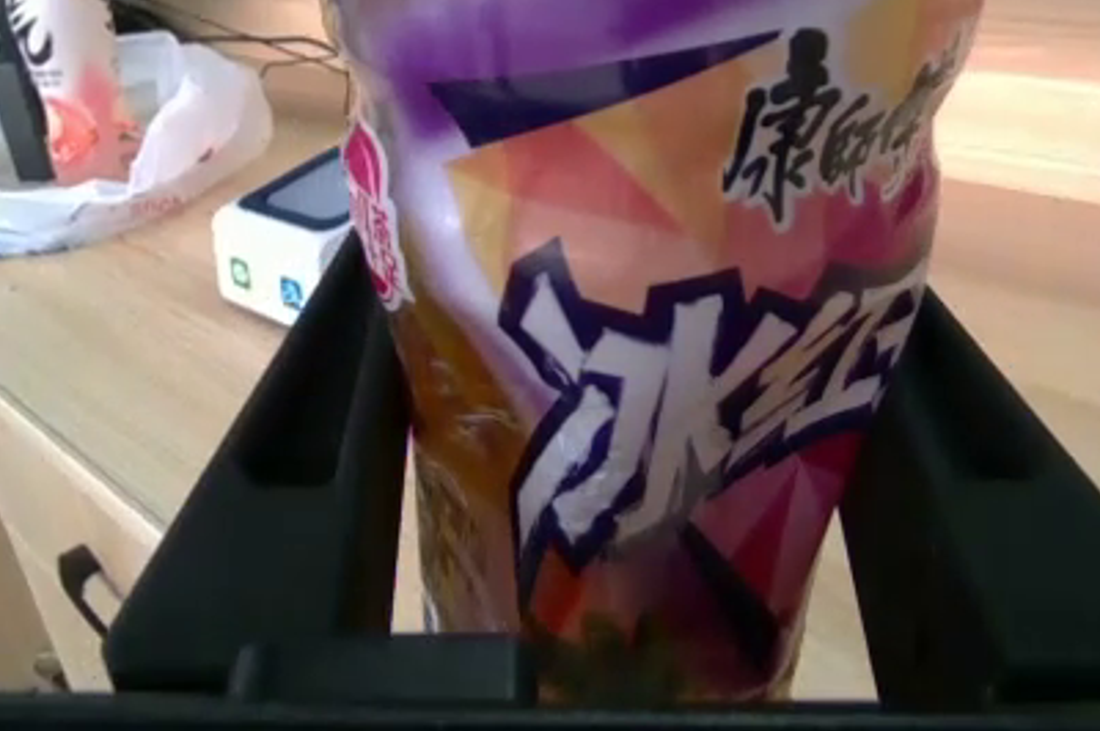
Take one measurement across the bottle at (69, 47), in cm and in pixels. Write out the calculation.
True size ≈ 6.2 cm
Endpoints: (23, 61), (113, 35)
Size in pixels = √((113 - 23)² + (61 - 35)²) = 94 px
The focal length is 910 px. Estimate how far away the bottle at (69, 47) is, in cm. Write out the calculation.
Depth = focal length × true size / size in pixels = 910 × 6.2 / 94 = 60.0 cm
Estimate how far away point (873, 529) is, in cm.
9.4
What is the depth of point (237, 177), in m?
0.70
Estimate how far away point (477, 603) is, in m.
0.10
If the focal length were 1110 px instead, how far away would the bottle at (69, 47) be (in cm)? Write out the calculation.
Depth = focal length × true size / size in pixels = 1110 × 6.2 / 94 = 73.2 cm
